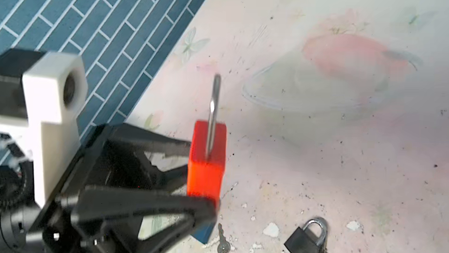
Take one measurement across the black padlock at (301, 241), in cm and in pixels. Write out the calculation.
Actual size ≈ 4.6 cm
Endpoints: (285, 242), (326, 241)
Apparent size = √((326 - 285)² + (242 - 241)²) = 41 px
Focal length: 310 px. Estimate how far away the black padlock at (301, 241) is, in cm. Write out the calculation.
Distance from the camera = focal length × actual size / apparent size = 310 × 4.6 / 41 = 34.8 cm
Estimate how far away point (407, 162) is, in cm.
35.8
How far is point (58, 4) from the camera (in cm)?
71.8
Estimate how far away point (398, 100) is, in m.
0.401
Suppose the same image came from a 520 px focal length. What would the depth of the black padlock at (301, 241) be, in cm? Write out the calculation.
Distance from the camera = focal length × actual size / apparent size = 520 × 4.6 / 41 = 58.3 cm
